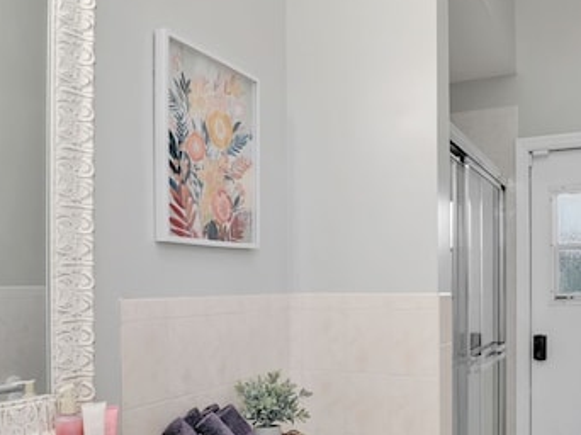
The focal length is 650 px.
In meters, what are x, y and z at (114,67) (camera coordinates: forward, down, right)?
(1.48, -0.33, -0.39)

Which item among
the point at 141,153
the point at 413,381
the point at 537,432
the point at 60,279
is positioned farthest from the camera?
the point at 537,432

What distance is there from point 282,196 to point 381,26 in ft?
1.99

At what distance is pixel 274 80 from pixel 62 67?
3.03 ft

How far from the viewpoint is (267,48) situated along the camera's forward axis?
82.7 inches

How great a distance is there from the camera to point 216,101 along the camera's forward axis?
1810 millimetres

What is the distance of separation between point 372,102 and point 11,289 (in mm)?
1243

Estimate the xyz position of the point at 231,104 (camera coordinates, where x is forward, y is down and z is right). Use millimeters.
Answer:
(1884, -318, -166)

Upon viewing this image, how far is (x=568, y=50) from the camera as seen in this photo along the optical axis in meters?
3.36

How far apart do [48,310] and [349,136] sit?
3.72 feet

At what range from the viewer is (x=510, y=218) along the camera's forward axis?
134 inches

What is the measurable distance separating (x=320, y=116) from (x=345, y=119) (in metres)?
0.09

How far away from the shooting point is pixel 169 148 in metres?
1.60

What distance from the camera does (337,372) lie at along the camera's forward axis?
201cm

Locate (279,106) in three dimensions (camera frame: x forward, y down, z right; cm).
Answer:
(214, -36, -4)

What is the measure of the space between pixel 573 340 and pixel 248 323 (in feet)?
6.87

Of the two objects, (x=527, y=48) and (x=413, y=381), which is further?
(x=527, y=48)

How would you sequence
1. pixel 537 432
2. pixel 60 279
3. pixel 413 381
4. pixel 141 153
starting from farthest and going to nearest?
pixel 537 432, pixel 413 381, pixel 141 153, pixel 60 279

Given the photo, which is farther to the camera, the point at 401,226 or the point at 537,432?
the point at 537,432

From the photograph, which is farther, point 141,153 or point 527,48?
point 527,48

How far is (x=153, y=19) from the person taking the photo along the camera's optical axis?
5.31ft

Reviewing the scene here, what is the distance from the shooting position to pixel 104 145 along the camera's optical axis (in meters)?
1.43

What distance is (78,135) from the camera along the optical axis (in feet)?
4.35
